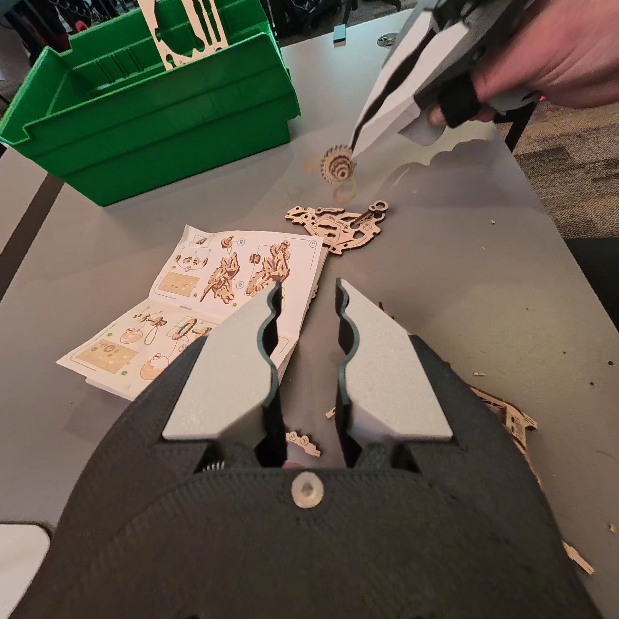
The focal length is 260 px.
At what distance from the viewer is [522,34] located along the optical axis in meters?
0.16

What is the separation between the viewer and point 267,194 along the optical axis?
0.956 ft

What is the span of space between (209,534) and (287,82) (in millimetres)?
344

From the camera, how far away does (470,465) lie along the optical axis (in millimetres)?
56

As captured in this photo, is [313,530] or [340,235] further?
[340,235]

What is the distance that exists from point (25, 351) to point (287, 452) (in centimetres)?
29.2

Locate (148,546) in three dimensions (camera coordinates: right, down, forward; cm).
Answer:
(-2.6, 3.9, 4.2)

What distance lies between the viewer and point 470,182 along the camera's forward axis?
0.24 meters

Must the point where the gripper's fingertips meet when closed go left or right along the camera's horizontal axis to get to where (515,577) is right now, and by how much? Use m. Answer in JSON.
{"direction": "right", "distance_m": 0.031}

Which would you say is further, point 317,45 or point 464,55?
point 317,45

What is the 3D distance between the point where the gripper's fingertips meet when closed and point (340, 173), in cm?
14.2

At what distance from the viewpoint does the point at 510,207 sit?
0.22 metres

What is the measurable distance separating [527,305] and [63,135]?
1.445 feet

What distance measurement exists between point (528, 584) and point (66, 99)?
561 mm

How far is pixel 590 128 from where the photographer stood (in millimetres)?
1091

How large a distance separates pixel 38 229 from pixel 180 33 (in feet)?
1.07

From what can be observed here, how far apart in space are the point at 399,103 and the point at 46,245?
432mm

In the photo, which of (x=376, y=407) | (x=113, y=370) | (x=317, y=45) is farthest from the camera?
(x=317, y=45)

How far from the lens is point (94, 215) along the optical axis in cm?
34.0

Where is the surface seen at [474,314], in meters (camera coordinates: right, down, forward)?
(0.122, 0.003, 0.192)

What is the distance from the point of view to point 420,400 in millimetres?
70

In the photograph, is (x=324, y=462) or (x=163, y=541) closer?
(x=163, y=541)

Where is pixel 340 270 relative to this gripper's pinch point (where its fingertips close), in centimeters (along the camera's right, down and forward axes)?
(2.7, -1.9, 7.9)

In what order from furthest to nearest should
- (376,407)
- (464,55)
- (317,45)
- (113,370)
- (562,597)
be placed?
(317,45) → (113,370) → (464,55) → (376,407) → (562,597)

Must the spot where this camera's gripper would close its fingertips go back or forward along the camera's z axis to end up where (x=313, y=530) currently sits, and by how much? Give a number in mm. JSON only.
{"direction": "back", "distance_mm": 108}

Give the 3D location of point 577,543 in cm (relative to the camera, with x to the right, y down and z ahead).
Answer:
(13.8, 12.0, 13.3)

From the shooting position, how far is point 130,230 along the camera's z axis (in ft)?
1.02
